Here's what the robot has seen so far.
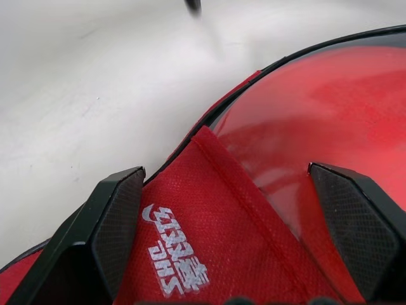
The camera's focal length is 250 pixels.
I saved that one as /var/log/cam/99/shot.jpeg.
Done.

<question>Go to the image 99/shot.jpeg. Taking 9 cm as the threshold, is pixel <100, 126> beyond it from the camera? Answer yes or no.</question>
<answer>yes</answer>
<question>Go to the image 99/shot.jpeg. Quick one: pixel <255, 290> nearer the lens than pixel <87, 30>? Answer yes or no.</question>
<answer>yes</answer>
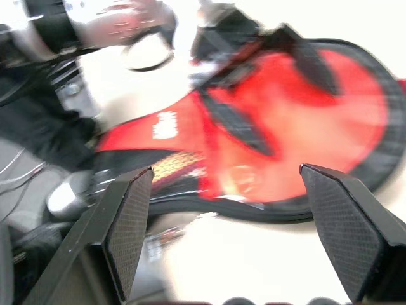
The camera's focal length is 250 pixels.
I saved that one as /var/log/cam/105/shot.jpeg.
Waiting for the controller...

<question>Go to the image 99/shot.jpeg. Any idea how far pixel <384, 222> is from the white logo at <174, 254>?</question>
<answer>6.3 cm</answer>
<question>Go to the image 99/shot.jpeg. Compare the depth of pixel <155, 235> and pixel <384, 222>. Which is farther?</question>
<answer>pixel <155, 235></answer>
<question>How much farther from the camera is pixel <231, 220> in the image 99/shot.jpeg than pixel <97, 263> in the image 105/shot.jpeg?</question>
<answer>3.5 cm</answer>
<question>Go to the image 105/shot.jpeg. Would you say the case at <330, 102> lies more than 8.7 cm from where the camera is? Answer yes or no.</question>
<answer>yes</answer>
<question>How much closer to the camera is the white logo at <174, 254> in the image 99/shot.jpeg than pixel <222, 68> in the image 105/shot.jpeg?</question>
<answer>13.0 cm</answer>
